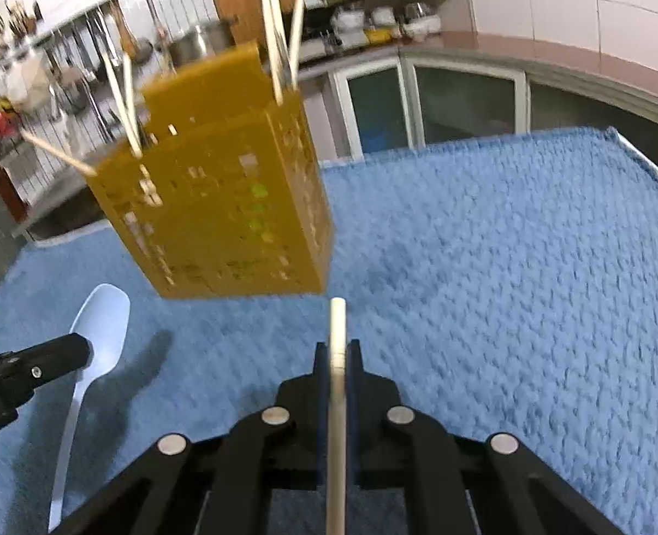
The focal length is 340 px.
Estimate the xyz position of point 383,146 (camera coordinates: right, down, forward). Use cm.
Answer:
(22.1, -49.1, 129.6)

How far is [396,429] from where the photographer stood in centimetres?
7.4

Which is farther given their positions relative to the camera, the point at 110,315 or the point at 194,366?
the point at 194,366

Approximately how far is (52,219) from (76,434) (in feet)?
3.302

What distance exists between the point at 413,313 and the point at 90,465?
0.795 ft

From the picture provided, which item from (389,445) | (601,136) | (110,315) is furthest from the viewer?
(601,136)

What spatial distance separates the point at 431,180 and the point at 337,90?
3.041 ft

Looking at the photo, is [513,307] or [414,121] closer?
[513,307]

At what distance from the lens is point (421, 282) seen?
21.7 centimetres

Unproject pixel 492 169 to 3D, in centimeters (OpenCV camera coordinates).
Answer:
(16.4, -9.9, 30.0)

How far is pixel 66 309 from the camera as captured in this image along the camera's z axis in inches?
11.50

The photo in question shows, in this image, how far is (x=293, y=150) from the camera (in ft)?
0.617

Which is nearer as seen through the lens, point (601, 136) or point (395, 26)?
point (601, 136)

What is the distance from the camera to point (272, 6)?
17.6 cm

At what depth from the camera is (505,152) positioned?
32.0 centimetres

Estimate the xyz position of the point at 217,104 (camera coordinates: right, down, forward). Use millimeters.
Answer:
(-83, -120, 218)

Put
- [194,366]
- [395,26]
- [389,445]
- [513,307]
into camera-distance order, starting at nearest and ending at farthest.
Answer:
[389,445] → [513,307] → [194,366] → [395,26]

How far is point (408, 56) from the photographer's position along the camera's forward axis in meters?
1.051

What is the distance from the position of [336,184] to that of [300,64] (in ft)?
2.993

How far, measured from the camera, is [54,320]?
0.929ft

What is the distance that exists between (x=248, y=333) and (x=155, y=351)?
78 millimetres

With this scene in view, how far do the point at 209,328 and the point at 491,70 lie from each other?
102.2 cm

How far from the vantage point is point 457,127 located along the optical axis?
110.9 centimetres
